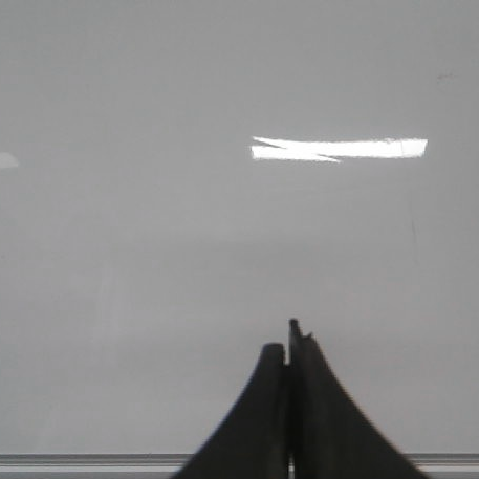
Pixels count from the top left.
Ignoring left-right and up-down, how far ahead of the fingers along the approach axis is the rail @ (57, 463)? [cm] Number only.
18.1
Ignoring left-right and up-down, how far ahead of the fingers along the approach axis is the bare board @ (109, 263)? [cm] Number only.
21.8
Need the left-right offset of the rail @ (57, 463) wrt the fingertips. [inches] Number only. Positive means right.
-6.3
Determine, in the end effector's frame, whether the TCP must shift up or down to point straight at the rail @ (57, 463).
down
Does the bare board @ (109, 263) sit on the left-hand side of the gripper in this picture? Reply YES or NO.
YES
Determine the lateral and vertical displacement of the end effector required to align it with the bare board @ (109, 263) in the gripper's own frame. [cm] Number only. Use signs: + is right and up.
[-12.0, -6.5]
